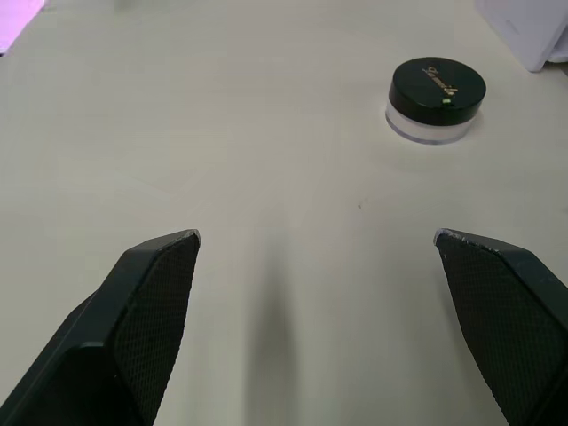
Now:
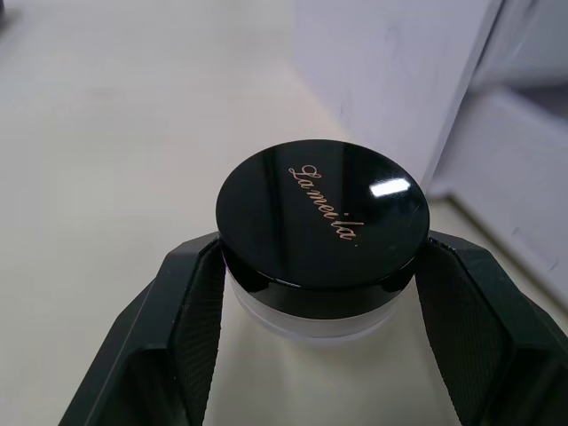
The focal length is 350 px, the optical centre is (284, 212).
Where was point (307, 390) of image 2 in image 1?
[455, 139]
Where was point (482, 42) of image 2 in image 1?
out of view
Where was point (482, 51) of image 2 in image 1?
out of view
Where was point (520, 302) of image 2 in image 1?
on the gripper
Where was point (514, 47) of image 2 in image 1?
out of view
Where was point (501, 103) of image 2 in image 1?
out of view
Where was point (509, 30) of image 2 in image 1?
out of view
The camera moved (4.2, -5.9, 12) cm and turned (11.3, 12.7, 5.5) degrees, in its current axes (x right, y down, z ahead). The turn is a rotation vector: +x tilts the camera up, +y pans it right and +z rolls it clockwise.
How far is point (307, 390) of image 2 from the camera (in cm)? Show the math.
Match in image 1: (455, 139)
Lens distortion: small
With the camera's turn undone = (455, 139) rotated by (-11.3, -12.7, -5.5) degrees = (360, 201)
Parallax in y = 201 - 390 = -189 px
Pixels from centre = 201 - 212 = -11 px
Depth = (focal length * move down - pixels from centre * move ahead) / parallax = (350 * (-5.9) - (-11) * 12) / (-189) = (-2065 - (-132)) / (-189) = -1933 / (-189) = 10.2 cm
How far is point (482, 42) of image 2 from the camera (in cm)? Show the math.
Match in image 1: out of view, so can't triangulate
Depth by eye ≈ 11.2 cm
